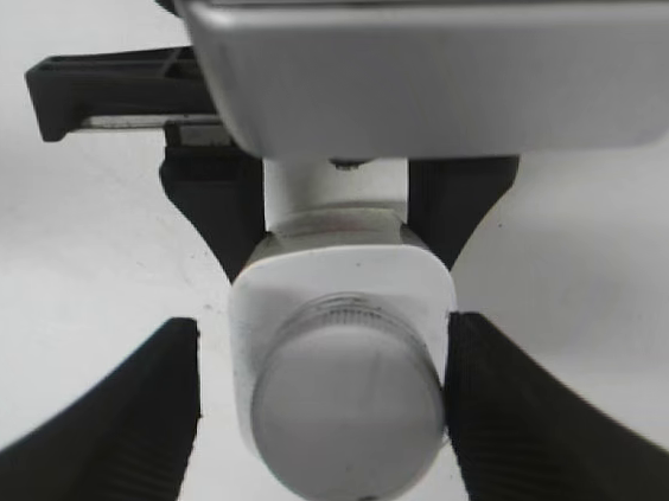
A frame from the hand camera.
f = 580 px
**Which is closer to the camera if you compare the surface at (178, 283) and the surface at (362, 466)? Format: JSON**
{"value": "surface at (362, 466)"}

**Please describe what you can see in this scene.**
A white container with a round white cap sits between two blurry black fingers. Grey and black mechanical parts fill the top of the view. The background is a plain, pale surface.

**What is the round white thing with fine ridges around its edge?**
It looks like the screw cap of a white container.

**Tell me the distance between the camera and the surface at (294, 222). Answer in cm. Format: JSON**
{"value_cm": 18.8}

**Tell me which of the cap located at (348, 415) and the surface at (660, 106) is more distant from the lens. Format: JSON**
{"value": "cap located at (348, 415)"}

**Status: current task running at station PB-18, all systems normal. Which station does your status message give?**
The status message gives station PB-18.

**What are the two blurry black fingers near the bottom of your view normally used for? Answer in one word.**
Gripping

